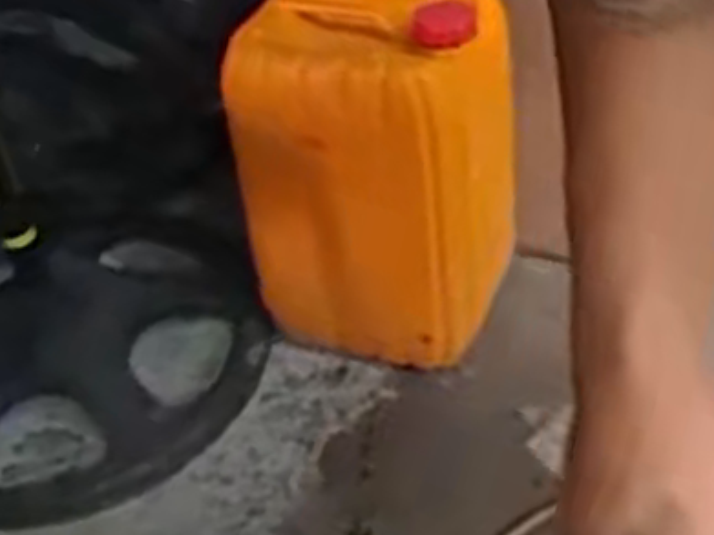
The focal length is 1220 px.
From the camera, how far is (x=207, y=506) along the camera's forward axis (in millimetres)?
1287

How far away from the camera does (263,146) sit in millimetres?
1191

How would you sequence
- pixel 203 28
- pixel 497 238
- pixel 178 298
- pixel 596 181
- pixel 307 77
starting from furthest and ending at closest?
pixel 203 28
pixel 178 298
pixel 497 238
pixel 307 77
pixel 596 181

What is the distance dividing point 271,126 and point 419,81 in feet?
0.487

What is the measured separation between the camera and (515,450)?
1303mm

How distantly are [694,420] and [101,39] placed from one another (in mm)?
1496

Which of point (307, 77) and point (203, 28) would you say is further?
point (203, 28)

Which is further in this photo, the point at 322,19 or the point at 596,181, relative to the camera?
the point at 322,19

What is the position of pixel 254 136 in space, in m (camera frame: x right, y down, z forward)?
(-0.100, -0.128, 1.189)

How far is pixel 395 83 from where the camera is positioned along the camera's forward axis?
1.150 m

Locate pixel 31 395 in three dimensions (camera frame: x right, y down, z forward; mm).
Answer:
(-365, 143, 1395)

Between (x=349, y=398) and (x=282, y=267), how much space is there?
185 millimetres

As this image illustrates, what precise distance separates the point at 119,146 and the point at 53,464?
0.459m

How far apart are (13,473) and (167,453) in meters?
0.166

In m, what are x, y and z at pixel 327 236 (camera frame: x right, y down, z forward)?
(-0.029, -0.031, 1.234)

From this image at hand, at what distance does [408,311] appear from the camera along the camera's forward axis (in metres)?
1.300

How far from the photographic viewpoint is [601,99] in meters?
0.373

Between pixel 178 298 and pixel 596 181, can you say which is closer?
pixel 596 181

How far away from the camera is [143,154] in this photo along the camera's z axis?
1630 mm

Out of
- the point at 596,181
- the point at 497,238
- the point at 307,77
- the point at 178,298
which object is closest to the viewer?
the point at 596,181

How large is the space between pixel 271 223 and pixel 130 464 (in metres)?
0.310

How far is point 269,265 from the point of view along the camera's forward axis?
1.306 meters

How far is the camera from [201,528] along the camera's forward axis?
4.152 ft
